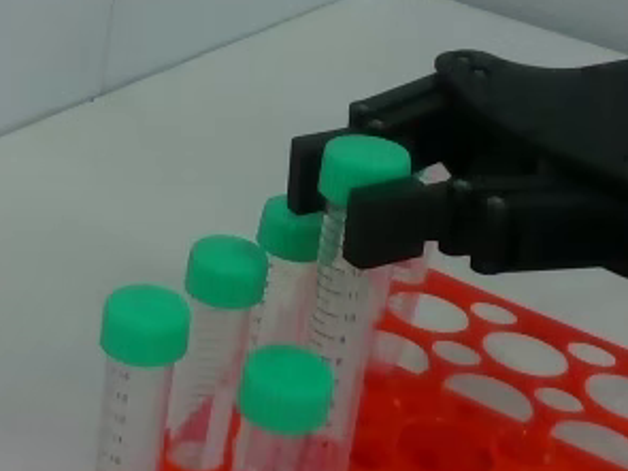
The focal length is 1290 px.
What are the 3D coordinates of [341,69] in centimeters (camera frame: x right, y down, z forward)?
(1.7, -10.4, 81.8)

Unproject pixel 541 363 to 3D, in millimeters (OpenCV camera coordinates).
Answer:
(83, 47, 484)

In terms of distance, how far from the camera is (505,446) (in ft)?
1.307

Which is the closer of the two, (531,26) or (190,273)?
(190,273)

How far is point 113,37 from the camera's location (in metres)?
0.687

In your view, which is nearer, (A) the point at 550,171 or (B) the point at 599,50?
(A) the point at 550,171

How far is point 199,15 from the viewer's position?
2.498 feet

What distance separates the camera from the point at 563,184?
0.330m

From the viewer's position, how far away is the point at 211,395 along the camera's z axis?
340 mm

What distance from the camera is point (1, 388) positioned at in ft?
1.488

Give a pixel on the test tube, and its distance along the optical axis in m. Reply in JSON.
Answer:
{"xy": [345, 307], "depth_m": 0.341}

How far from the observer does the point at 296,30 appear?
0.862 meters

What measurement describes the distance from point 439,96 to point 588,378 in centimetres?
14.2

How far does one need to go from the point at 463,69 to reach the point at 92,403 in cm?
18.5

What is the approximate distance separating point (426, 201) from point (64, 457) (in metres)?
0.177

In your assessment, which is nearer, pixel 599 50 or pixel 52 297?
pixel 52 297

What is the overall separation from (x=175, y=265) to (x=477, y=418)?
0.625 feet

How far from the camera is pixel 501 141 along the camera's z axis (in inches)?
13.49
